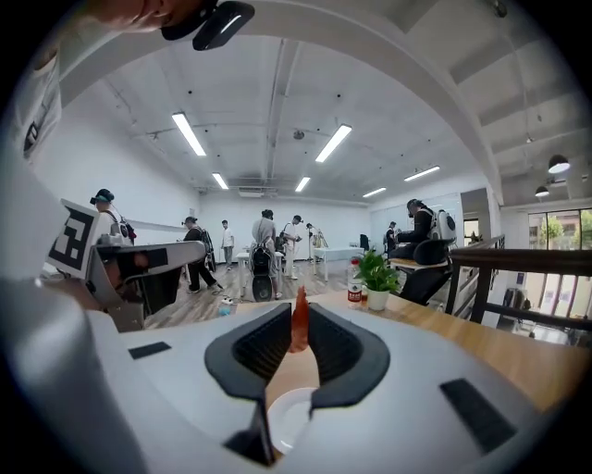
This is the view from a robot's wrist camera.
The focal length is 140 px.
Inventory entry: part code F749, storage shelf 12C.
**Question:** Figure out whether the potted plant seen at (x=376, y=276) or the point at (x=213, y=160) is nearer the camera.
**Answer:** the potted plant seen at (x=376, y=276)

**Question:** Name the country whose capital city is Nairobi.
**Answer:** Kenya

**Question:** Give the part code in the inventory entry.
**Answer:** The part code is F749.

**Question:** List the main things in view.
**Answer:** Gripper jaws, orange-red object, white plate, potted plant, table, people, chairs, ceiling lights

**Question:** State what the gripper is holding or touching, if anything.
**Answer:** The gripper appears to have a pointed orange-red object between its black jaws.

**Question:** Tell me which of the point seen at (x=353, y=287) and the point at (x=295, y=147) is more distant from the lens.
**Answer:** the point at (x=295, y=147)

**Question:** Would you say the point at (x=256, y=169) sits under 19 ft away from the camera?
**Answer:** yes

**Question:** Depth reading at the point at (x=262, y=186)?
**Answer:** 17 ft

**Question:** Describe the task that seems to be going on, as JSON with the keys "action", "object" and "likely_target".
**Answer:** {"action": "pick and place", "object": "pointed orange-red item", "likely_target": "white plate"}

